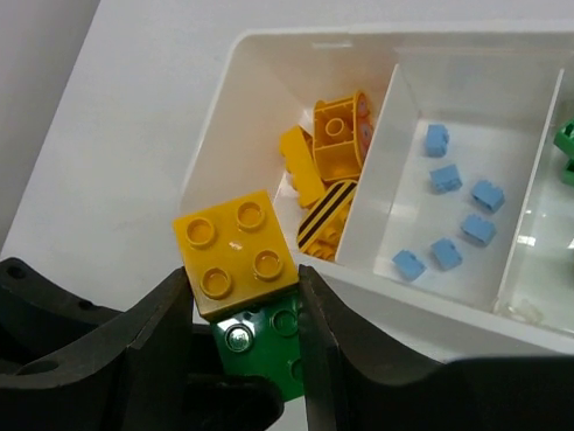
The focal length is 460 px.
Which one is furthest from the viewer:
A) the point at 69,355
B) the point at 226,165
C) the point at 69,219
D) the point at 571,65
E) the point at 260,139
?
the point at 69,219

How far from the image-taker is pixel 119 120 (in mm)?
508

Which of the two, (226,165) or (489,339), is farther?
(226,165)

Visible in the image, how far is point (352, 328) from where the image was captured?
94 mm

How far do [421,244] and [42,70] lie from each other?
57.2 centimetres

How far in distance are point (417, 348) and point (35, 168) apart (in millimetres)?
511

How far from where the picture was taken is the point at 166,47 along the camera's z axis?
0.499 m

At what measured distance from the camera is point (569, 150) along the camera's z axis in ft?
0.802

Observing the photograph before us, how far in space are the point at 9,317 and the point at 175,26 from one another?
416mm

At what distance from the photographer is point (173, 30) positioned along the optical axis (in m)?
0.500

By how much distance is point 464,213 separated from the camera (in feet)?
0.979

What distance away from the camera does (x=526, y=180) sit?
286mm

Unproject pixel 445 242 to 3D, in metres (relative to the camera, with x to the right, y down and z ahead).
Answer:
(0.096, 0.016, 0.286)

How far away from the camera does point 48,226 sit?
1.733 ft

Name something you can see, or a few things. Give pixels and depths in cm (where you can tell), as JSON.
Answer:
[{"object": "yellow brick", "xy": [235, 252], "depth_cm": 13.7}, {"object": "white tray", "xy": [442, 321]}, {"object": "green brick", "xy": [266, 343], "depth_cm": 14.3}]

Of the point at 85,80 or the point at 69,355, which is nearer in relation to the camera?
the point at 69,355

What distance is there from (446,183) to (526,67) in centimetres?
8.1

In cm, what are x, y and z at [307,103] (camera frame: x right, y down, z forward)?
(1.6, -9.1, 37.7)
